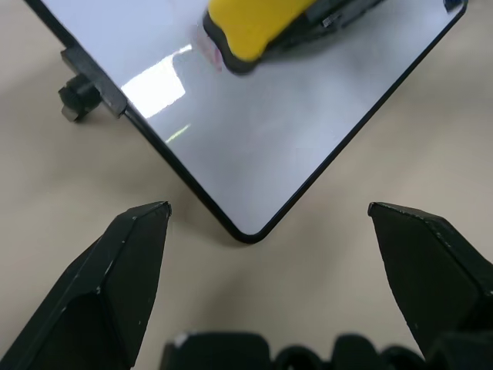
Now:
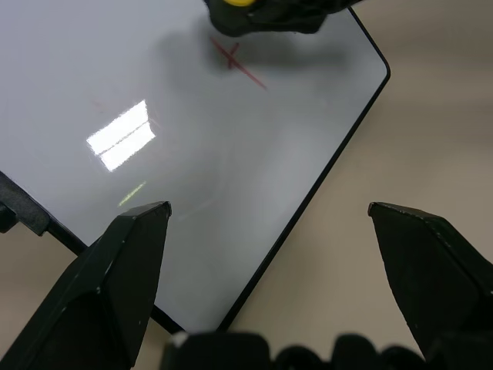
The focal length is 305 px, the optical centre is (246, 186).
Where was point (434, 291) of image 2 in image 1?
on the gripper
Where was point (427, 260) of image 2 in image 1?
on the gripper
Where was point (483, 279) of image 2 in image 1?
on the gripper
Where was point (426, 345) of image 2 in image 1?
on the gripper
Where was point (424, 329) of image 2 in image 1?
on the gripper
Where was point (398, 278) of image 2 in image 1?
on the gripper
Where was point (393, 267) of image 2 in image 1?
on the gripper
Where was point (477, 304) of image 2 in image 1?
on the gripper
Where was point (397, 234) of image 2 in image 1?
on the gripper
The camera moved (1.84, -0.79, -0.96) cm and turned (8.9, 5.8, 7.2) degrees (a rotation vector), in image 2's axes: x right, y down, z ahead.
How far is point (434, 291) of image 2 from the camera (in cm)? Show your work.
Match in image 1: it moves with the camera, so can't triangulate
Depth by eye ≈ 7.1 cm
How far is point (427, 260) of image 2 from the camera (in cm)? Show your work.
Match in image 1: it moves with the camera, so can't triangulate
Depth by eye ≈ 7.3 cm
